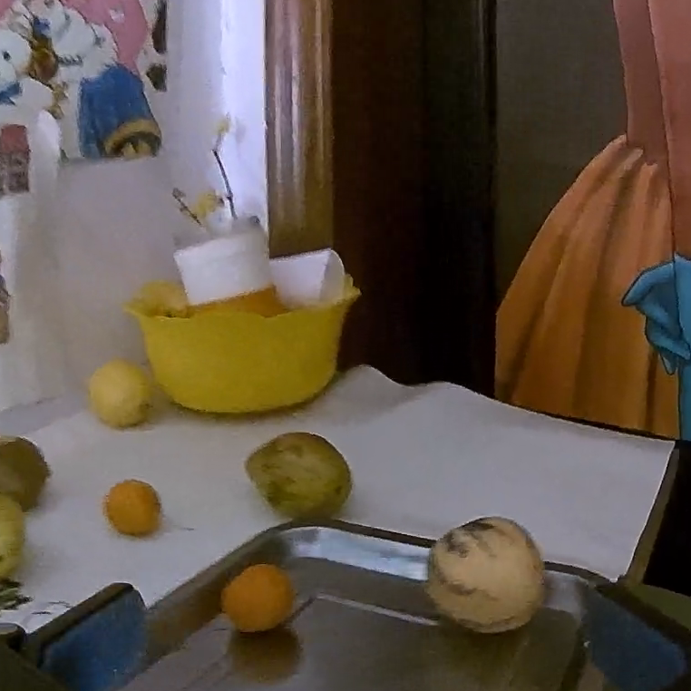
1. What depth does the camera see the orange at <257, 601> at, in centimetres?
approximately 30.2 cm
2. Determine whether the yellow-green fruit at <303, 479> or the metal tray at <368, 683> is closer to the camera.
the metal tray
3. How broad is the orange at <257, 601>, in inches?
approximately 1.4 in
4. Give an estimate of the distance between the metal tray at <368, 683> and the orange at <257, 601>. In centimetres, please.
approximately 6.4 cm
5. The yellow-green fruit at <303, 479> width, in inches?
approximately 2.1 in
